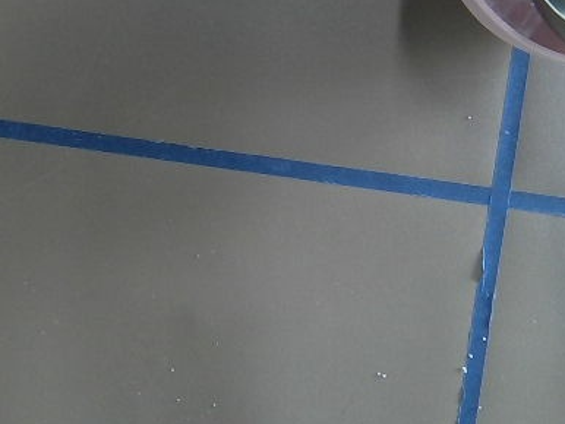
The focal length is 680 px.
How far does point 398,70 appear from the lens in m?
0.364

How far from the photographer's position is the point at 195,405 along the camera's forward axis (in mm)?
379

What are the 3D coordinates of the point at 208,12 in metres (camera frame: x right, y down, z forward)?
(-0.040, -0.109, 0.361)

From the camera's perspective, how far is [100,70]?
14.33 inches

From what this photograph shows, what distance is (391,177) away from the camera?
36.9 centimetres

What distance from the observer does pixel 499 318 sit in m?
0.376

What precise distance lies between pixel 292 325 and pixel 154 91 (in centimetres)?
14.8

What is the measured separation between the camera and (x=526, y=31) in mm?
303

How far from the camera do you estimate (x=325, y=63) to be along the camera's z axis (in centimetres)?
36.4

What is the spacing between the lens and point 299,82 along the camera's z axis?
36.5 cm

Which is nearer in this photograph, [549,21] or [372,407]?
[549,21]

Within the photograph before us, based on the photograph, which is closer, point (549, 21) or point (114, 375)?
point (549, 21)

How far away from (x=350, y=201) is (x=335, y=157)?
0.025m

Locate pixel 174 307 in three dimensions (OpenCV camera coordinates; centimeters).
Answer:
(-5.9, 5.2, 37.5)

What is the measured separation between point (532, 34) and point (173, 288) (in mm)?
223

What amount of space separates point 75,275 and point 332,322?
143 millimetres

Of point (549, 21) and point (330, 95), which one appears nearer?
point (549, 21)

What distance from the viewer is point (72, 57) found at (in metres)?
0.363

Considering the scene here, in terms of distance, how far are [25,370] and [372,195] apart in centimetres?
21.3

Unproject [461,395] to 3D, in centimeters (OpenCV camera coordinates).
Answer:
(9.7, 9.9, 37.9)

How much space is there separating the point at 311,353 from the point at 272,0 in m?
0.194
